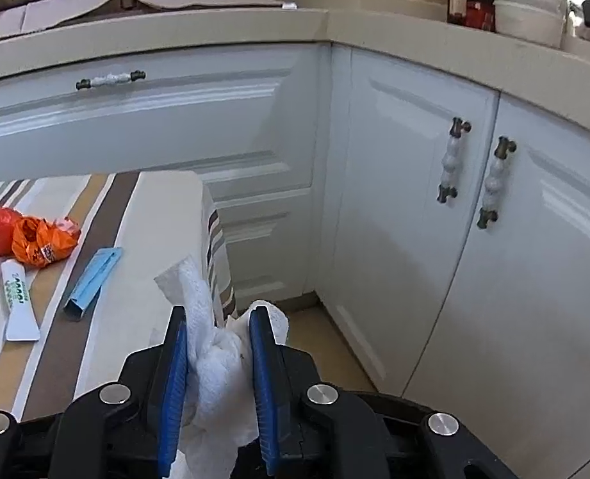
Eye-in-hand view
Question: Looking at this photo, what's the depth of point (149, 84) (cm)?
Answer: The depth is 60.3cm.

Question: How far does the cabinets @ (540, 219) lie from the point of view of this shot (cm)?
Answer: Roughly 39.0cm from the viewpoint.

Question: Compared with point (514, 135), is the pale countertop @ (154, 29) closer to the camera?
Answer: no

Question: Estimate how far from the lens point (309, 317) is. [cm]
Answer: Point (309, 317) sits about 105.9cm away.

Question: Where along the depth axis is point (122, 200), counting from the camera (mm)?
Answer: Its depth is about 375mm.

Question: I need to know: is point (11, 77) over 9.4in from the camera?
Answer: yes

